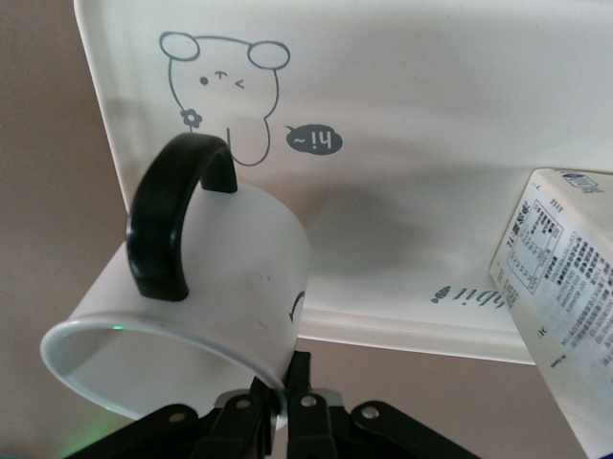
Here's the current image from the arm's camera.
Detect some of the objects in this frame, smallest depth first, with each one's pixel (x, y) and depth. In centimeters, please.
1. white carton: [552, 266], 16.7 cm
2. white tray: [405, 138], 18.4 cm

